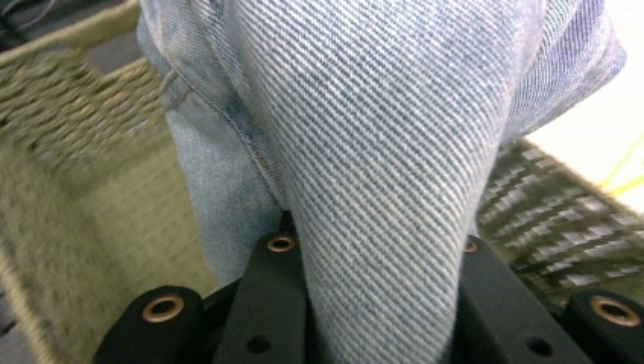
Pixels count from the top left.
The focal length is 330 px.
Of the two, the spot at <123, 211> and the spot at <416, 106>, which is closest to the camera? the spot at <416, 106>
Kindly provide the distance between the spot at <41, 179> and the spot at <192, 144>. approximately 266 millimeters
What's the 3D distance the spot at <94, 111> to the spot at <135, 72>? approximately 51 millimeters
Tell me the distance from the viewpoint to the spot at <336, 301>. approximately 61 millimeters
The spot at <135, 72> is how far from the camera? approximately 292 millimeters
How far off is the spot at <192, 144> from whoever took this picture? approximately 93 millimeters
